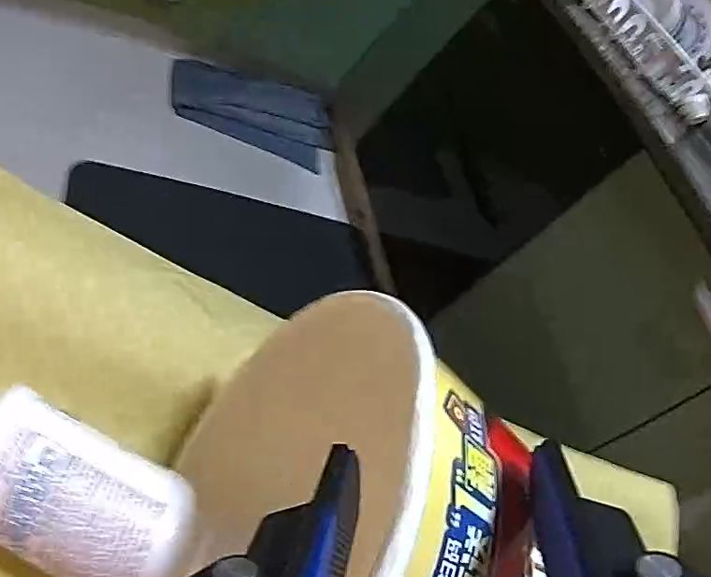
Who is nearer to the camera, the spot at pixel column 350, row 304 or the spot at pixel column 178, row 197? spot at pixel column 350, row 304
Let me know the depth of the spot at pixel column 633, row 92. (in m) 0.900
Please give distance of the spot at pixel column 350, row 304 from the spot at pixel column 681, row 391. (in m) 0.790
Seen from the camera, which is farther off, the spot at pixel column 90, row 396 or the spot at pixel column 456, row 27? spot at pixel column 456, row 27
